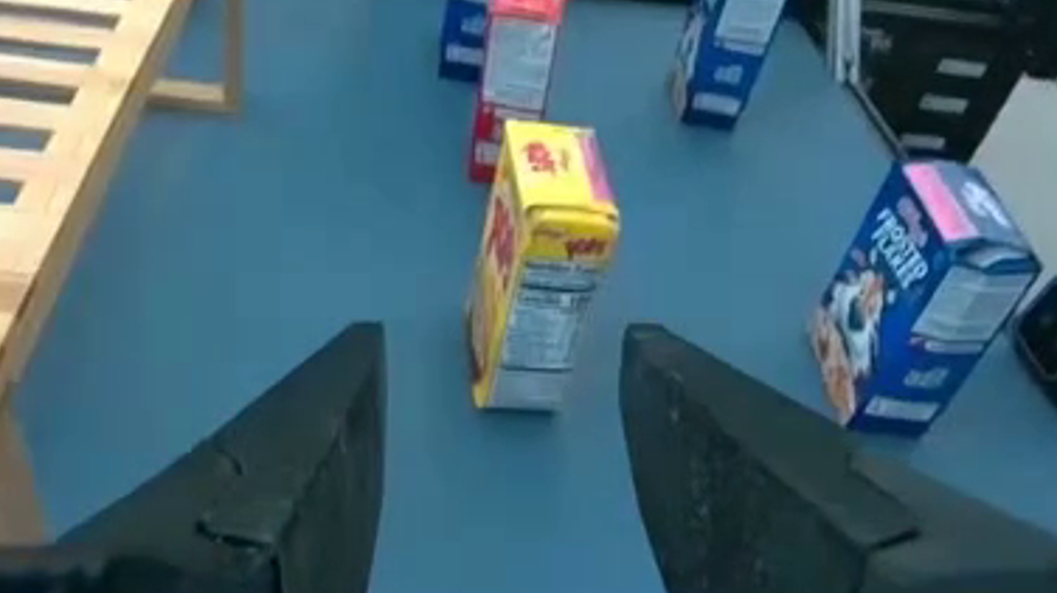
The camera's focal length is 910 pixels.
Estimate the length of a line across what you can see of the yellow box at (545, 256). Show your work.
Actual span ~ 13.1 cm
Opposite edges: (515, 404), (572, 126)
Apparent span = sqrt((572 - 515)**2 + (404 - 126)**2) = 284 px
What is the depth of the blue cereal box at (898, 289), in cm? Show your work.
Actual span ~ 7.6 cm
Opposite edges: (848, 256), (986, 348)
Apparent span = sqrt((986 - 848)**2 + (348 - 256)**2) = 166 px
Distance = focal length * actual span / apparent span = 910 * 7.6 / 166 = 41.7 cm
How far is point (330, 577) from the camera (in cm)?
7.5
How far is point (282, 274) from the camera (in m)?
0.49
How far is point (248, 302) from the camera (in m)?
0.47
